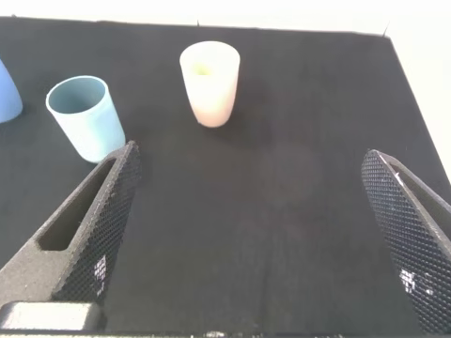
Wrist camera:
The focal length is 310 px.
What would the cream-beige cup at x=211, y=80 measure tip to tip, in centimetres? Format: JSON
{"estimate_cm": 12.1}

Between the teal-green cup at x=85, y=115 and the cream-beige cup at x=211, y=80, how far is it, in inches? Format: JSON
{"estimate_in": 6.2}

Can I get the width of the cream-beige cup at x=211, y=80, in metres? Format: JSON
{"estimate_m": 0.071}

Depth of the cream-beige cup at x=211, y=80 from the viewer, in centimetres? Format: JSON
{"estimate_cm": 38.8}

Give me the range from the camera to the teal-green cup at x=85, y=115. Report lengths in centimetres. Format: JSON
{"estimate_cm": 35.1}

